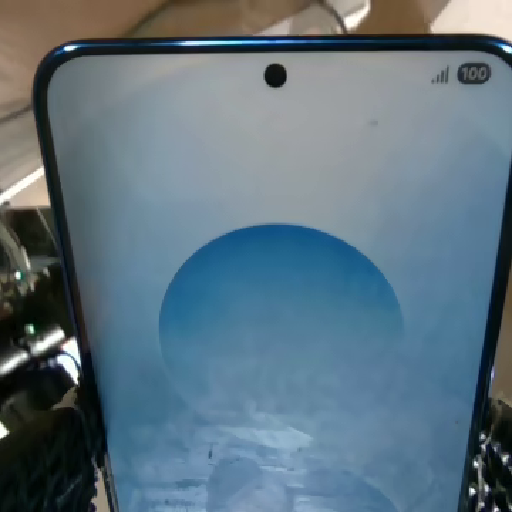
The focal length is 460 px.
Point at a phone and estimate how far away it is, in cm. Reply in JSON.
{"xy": [285, 171], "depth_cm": 7.5}
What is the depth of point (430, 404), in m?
0.090
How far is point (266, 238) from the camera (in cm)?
7.9
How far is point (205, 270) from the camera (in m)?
0.081
